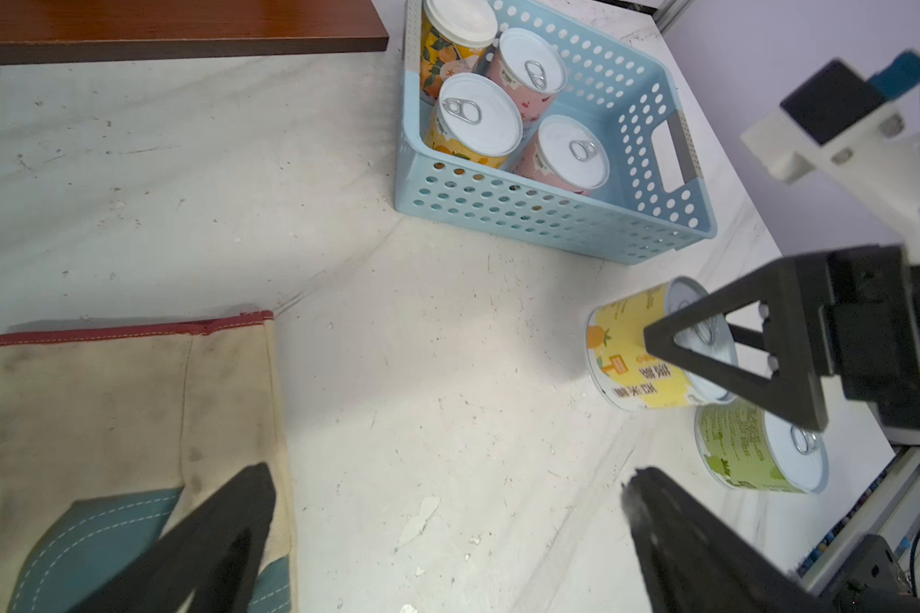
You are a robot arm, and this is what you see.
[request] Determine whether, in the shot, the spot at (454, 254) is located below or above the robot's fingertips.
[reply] The spot at (454, 254) appears above the robot's fingertips in the shot.
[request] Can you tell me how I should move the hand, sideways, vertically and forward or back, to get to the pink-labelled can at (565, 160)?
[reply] Relative to the jaws and in their own frame, the pink-labelled can at (565, 160) is 0.095 m right, 0.028 m up and 0.267 m forward.
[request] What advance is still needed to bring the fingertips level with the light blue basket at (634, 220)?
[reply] The forward offset of the light blue basket at (634, 220) from the gripper's fingertips along the gripper's axis is 0.235 m.
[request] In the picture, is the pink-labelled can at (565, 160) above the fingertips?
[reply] Yes.
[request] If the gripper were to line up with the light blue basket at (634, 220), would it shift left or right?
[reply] Horizontally, the light blue basket at (634, 220) is offset from the gripper to the right.
